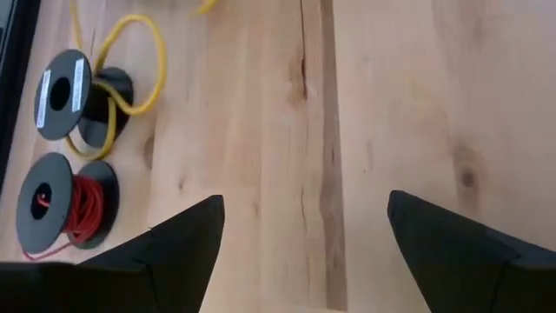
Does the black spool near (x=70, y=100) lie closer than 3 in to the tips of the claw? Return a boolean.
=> False
